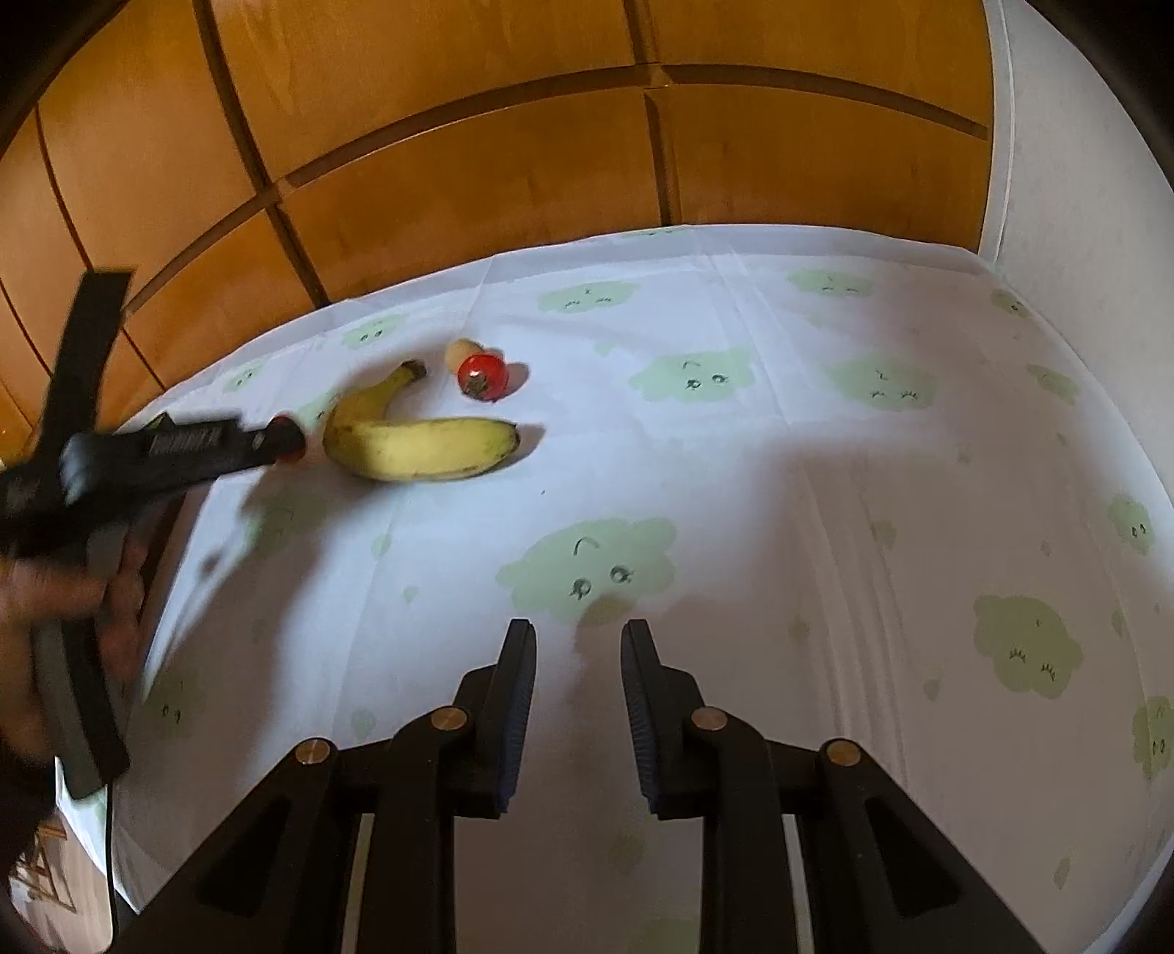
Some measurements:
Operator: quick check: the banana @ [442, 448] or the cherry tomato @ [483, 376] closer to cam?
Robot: The banana.
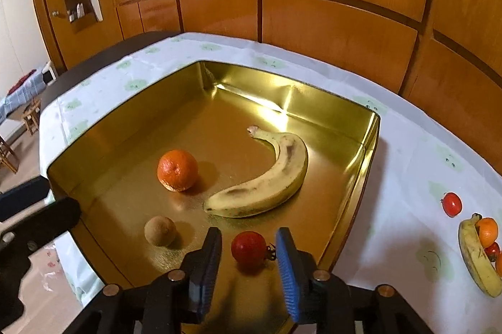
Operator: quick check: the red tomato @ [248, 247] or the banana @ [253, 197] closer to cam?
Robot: The red tomato.
